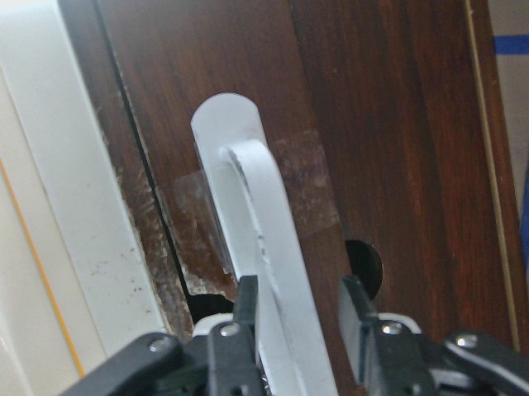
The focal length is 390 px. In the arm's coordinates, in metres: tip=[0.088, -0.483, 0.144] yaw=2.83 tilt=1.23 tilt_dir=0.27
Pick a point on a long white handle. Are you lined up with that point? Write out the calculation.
Long white handle: at (274, 247)
Where the gripper would land if it went straight down: (299, 289)
Offset right in the picture ≈ -0.006 m
Offset up in the picture ≈ 0.023 m
Picture right, in the arm's axes = (cos(yaw), sin(yaw)) = (cos(2.83), sin(2.83)) = (-0.952, 0.307)
Picture up, in the arm's axes = (-sin(yaw), cos(yaw)) = (-0.307, -0.952)
Move = offset right * picture right + offset up * picture up = -0.006 * (-0.952, 0.307) + 0.023 * (-0.307, -0.952) = (-0.001, -0.024) m
Target = tip + move = (0.088, -0.483) + (-0.001, -0.024) = (0.087, -0.507) m
Distance to move = sqrt((-0.001)^2 + (-0.024)^2) = 0.024 m
Lined up (within 0.02 m)? 0.024 >= 0.02, so no
